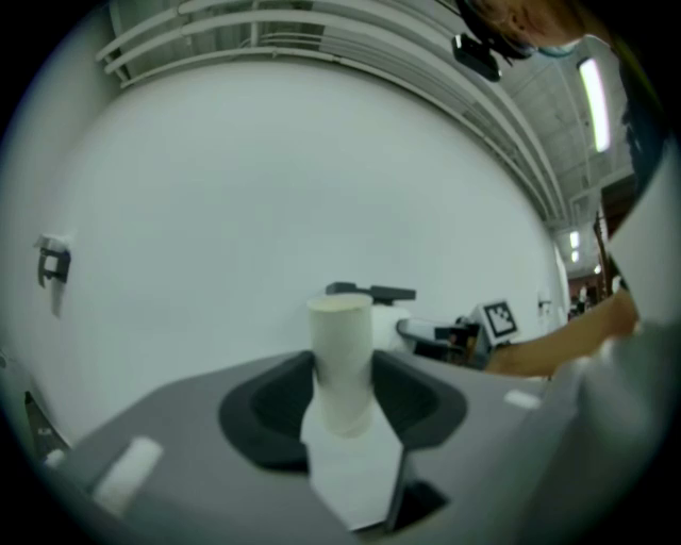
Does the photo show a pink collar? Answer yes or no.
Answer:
No.
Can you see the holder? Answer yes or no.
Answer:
Yes.
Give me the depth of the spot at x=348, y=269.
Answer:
Approx. 36.6 cm.
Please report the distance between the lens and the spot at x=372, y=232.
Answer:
Approx. 40.5 cm.
